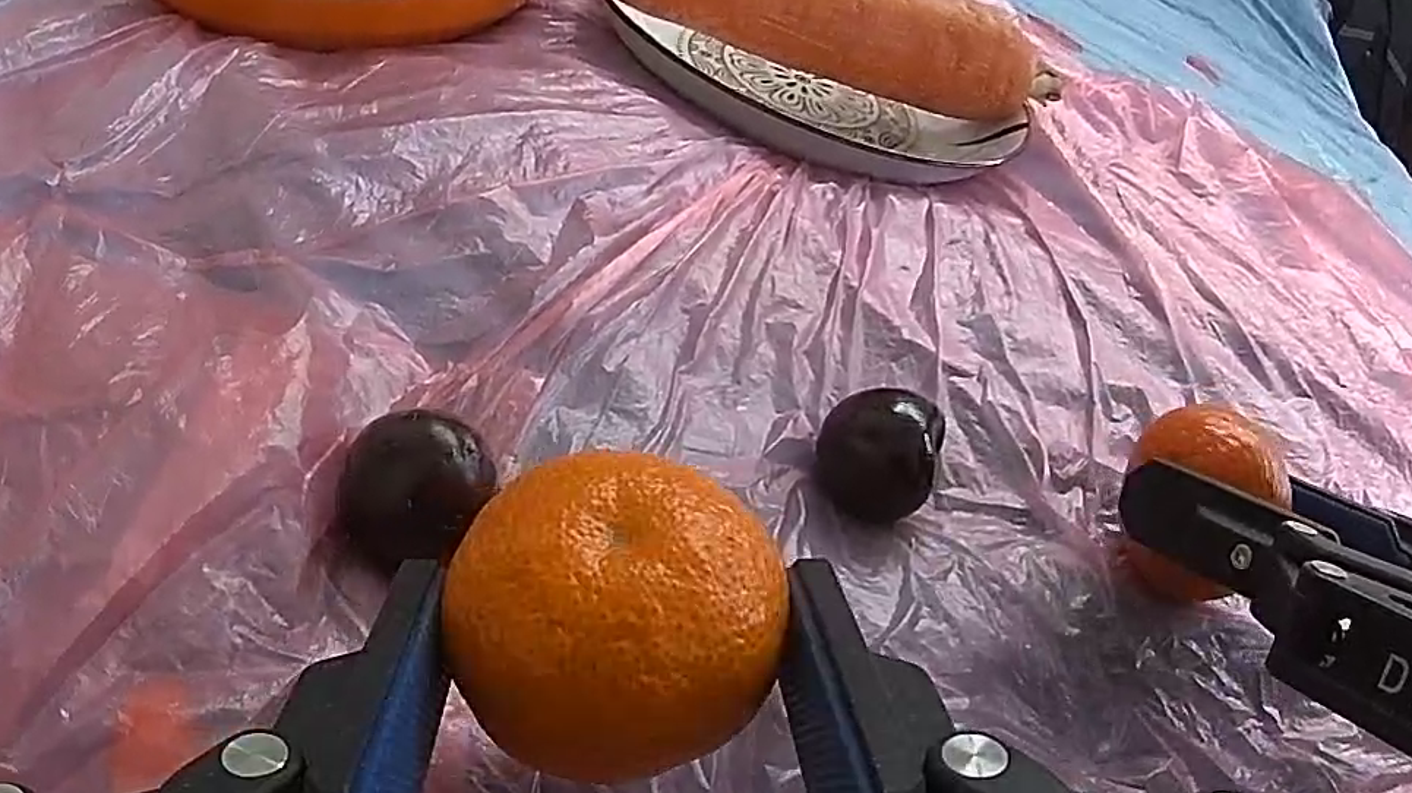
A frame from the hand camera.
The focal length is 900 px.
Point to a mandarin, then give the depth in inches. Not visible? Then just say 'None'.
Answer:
(615, 618), 3.8 inches
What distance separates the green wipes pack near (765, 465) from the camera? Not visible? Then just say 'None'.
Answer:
None
